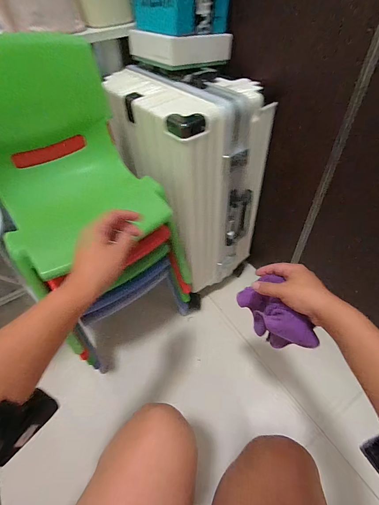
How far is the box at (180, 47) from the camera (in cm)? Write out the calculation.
Edge pixels: (128, 47), (231, 51)
True span ≈ 24.7 cm
Apparent span = √((231 − 128)² + (51 − 47)²) = 103 px
Focal length ≈ 260 px
Distance = focal length × true span ÷ apparent span = 260 × 24.7 ÷ 103 = 62.3 cm
